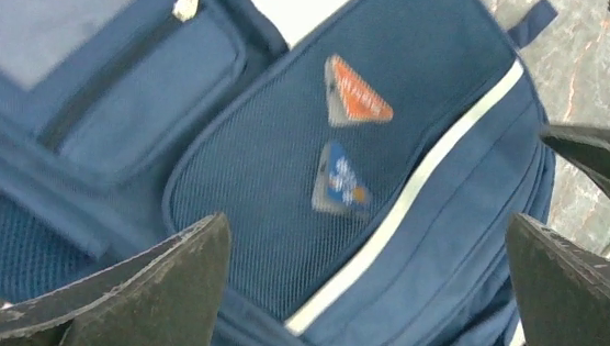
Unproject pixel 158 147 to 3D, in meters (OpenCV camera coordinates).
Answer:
(-0.072, -0.013, 0.250)

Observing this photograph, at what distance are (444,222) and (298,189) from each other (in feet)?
0.303

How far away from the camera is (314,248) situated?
25.7 centimetres

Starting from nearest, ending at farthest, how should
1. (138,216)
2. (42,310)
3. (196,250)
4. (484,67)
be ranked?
(42,310) → (196,250) → (138,216) → (484,67)

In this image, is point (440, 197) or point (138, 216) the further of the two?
point (440, 197)

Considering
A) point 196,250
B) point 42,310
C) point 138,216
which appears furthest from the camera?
point 138,216

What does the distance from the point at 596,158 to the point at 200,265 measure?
16.2 cm

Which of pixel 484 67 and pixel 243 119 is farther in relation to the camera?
pixel 484 67

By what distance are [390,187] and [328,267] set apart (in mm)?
58

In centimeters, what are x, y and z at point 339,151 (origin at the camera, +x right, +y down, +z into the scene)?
(2.1, -1.3, 27.2)

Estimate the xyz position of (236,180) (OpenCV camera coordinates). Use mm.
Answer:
(-34, 4, 253)

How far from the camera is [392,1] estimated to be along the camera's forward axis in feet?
0.967

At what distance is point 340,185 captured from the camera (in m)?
0.267

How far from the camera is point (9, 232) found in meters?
0.263

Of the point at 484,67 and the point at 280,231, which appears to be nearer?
the point at 280,231

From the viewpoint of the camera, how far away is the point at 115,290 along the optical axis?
9.4 cm

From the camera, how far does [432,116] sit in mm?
291

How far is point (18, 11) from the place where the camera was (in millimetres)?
253

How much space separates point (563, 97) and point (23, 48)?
0.454m

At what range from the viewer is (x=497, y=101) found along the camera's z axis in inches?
11.86

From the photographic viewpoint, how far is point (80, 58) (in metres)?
0.251

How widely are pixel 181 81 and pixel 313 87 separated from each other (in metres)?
0.071

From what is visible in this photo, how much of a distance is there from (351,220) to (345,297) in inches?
1.64
